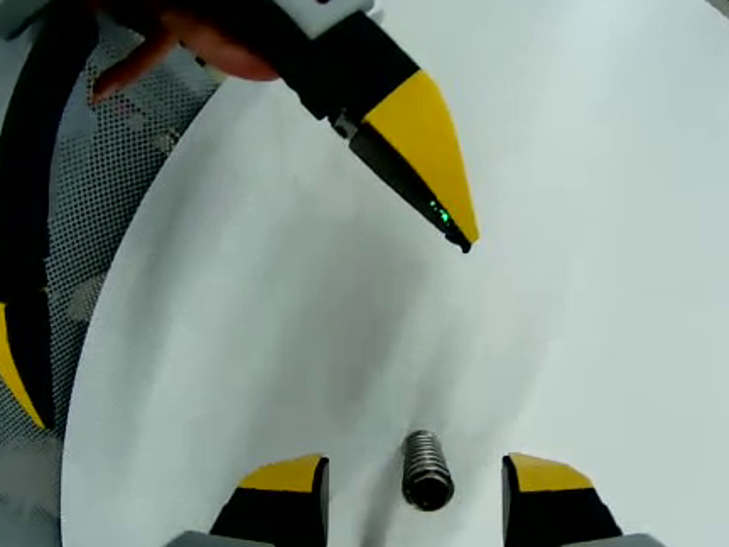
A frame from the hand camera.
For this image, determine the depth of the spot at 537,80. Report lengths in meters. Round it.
About 0.18 meters.
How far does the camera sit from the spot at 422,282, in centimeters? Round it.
The camera is 16 centimeters from the spot at 422,282.
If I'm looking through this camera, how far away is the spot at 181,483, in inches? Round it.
Depth: 6 inches.
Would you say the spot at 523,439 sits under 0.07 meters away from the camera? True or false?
false
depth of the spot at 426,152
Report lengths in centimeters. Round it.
8 centimeters or so.
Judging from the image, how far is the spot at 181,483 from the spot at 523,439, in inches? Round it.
7 inches or so.
